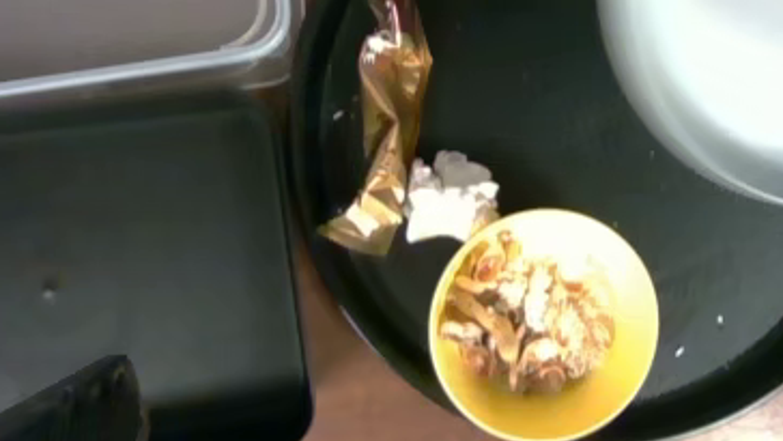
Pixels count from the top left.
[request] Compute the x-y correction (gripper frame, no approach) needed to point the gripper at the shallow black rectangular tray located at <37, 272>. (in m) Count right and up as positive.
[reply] [-0.239, -0.149]
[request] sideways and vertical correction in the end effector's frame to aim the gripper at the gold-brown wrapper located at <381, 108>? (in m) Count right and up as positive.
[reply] [-0.056, -0.072]
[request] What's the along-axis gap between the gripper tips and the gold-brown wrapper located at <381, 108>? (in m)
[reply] 0.265
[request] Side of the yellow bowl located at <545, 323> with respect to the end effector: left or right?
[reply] right
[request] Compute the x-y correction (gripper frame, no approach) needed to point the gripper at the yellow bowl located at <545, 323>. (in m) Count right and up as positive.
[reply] [0.031, -0.186]
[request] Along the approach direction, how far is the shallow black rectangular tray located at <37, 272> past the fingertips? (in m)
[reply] 0.227
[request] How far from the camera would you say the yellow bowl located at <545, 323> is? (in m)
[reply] 0.384
